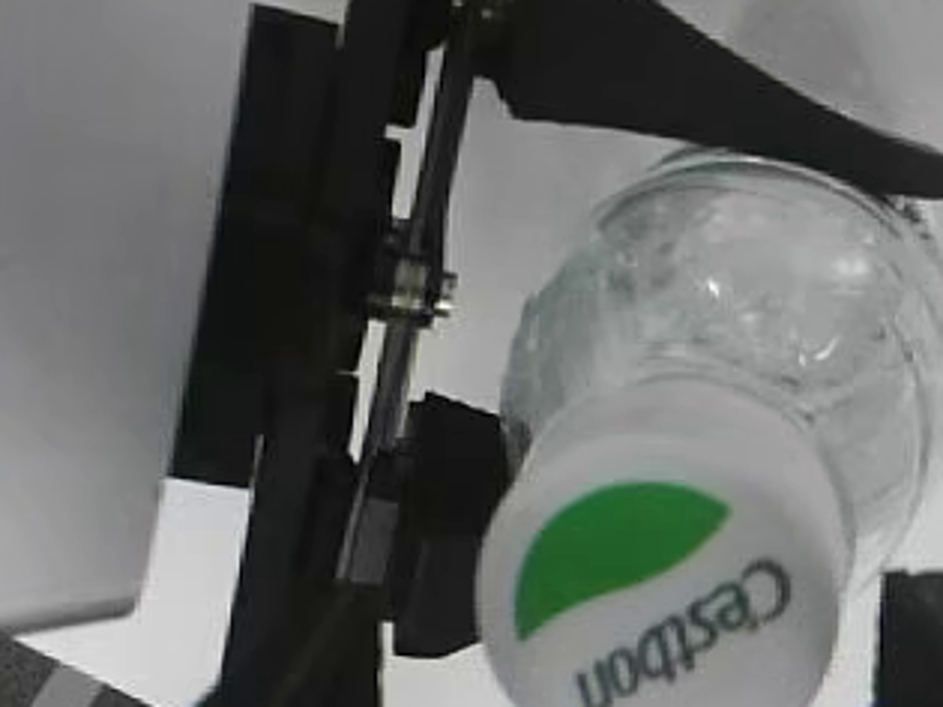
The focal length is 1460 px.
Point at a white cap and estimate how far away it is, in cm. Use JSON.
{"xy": [669, 546], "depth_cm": 11.9}
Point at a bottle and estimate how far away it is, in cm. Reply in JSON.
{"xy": [734, 402], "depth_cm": 12.7}
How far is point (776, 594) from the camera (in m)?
0.119
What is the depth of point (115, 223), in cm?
11.7
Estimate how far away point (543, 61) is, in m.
0.189
